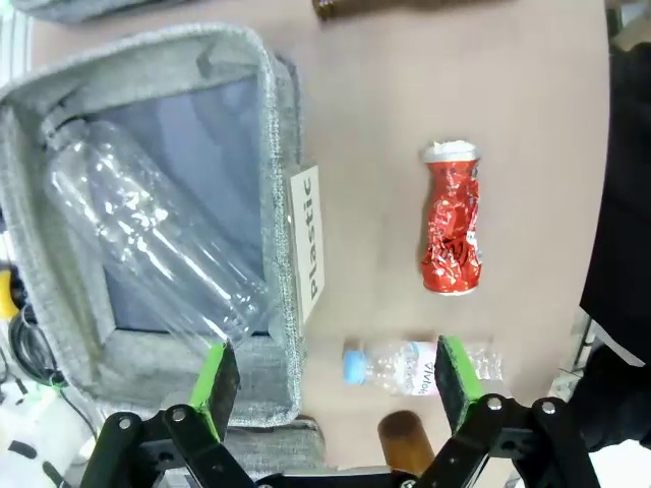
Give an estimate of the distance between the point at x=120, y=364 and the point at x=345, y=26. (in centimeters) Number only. 37.6
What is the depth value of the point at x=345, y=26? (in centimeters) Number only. 26.5
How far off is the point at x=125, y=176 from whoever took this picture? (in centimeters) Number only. 28.3
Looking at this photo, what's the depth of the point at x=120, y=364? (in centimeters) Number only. 32.1
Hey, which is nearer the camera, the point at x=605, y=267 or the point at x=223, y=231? point at x=223, y=231
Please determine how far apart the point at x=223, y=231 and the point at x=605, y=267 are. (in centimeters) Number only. 44.9
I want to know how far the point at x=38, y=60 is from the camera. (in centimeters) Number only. 24.1
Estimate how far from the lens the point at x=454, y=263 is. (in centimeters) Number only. 29.3
